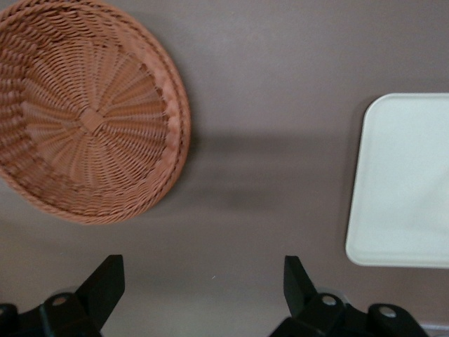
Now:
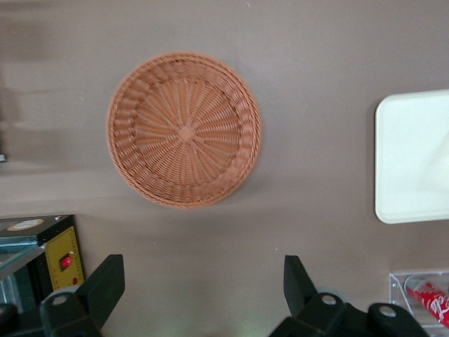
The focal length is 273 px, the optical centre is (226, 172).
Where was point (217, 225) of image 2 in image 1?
[138, 242]
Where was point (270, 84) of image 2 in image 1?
[215, 58]
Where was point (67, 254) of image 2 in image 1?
out of view
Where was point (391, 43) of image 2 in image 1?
[404, 10]
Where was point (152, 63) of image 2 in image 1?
[25, 9]
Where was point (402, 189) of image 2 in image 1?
[386, 222]
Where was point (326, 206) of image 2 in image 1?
[282, 234]
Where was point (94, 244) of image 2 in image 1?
out of view
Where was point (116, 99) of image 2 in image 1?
out of view
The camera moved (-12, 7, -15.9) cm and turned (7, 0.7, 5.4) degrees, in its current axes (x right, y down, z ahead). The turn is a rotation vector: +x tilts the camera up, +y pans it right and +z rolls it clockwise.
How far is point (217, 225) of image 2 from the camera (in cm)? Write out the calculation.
In image 1: (138, 242)
Lens distortion: small
Corrected for the turn = (138, 242) rotated by (-7, -0.7, -5.4) degrees = (139, 288)
Disparity in x = 139 - 217 = -78 px
Pixels from centre = 139 - 226 = -87 px
Depth = (focal length * move right - pixels from centre * move ahead) / disparity = (273 * (-12) - (-87) * (-15.9)) / (-78) = (-3276 - 1383.3) / (-78) = -4659.3 / (-78) = 59.7 cm
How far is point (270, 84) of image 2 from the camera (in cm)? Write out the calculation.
In image 1: (215, 58)
Lens distortion: small
Corrected for the turn = (215, 58) rotated by (-7, -0.7, -5.4) degrees = (203, 97)
Disparity in x = 203 - 270 = -67 px
Pixels from centre = 203 - 226 = -23 px
Depth = (focal length * move right - pixels from centre * move ahead) / disparity = (273 * (-12) - (-23) * (-15.9)) / (-67) = (-3276 - 365.7) / (-67) = -3641.7 / (-67) = 54.4 cm
